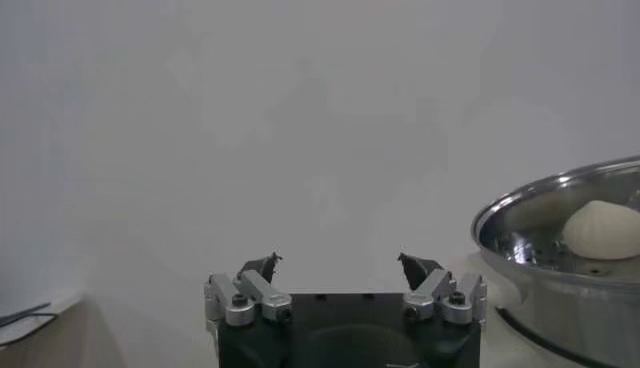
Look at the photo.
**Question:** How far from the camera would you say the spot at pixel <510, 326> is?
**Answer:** Around 30.3 centimetres

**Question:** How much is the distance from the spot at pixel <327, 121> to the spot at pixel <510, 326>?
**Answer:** Around 40.2 centimetres

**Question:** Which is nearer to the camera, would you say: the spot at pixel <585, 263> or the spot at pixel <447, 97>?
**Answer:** The spot at pixel <585, 263>

